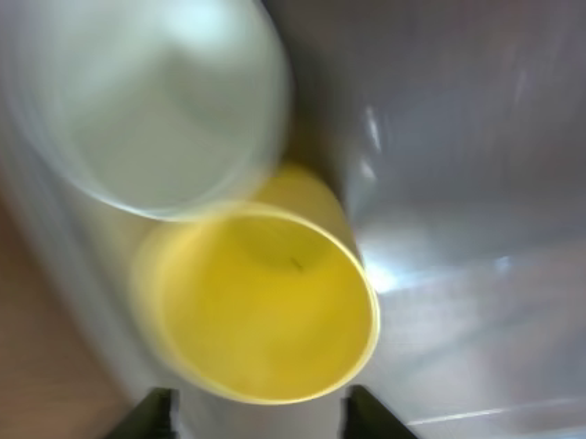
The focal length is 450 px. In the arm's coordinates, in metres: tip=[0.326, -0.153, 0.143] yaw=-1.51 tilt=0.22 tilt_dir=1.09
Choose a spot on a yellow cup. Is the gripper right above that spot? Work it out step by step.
Yellow cup: pixel (255, 298)
Where the gripper would land: (299, 232)
Error right in the image ≈ -0.015 m
Error up in the image ≈ -0.021 m
Image right, in the arm's axes = (cos(yaw), sin(yaw)) = (cos(-1.51), sin(-1.51)) = (0.061, -0.998)
Image up, in the arm's axes = (-sin(yaw), cos(yaw)) = (0.998, 0.061)
Move = error right * image right + error up * image up = -0.015 * (0.061, -0.998) + (-0.021) * (0.998, 0.061) = (-0.022, 0.014) m
Target = tip + move = (0.326, -0.153) + (-0.022, 0.014) = (0.304, -0.139) m
Length of the move = sqrt((-0.022)^2 + 0.014^2) = 0.026 m
Lined up (within 0.02 m)? 0.026 >= 0.02, so no
